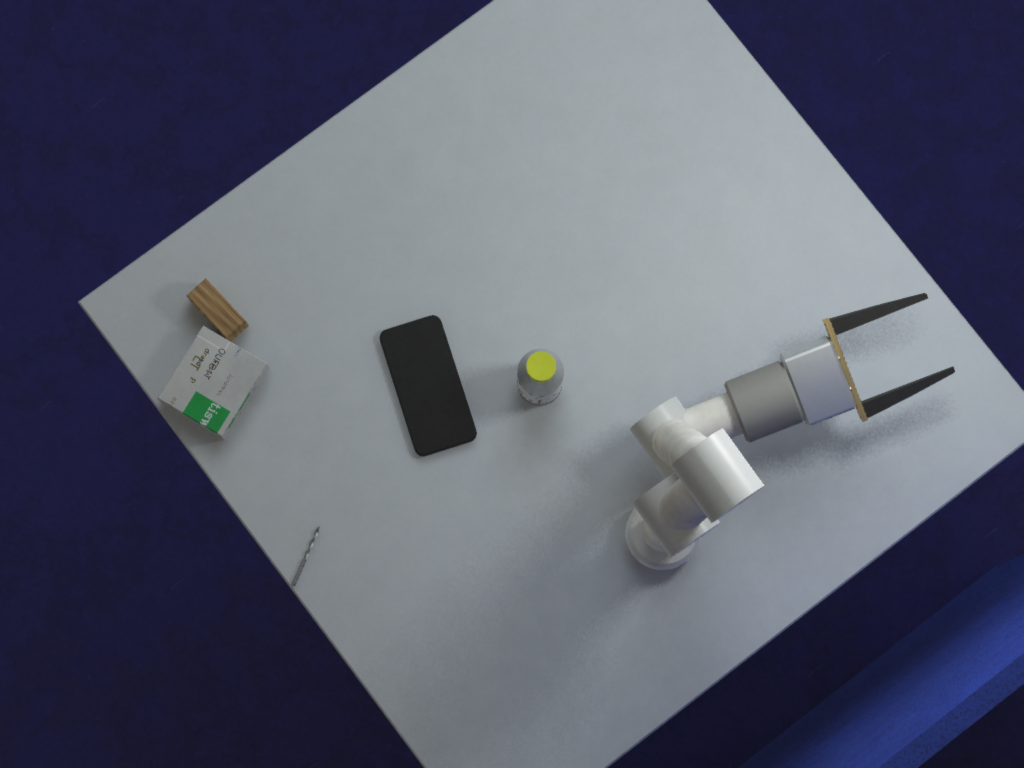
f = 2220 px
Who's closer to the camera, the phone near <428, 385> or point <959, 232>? The phone near <428, 385>
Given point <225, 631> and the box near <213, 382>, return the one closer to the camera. The box near <213, 382>
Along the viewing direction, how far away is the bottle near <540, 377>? 2.23 m
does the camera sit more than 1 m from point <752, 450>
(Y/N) Y
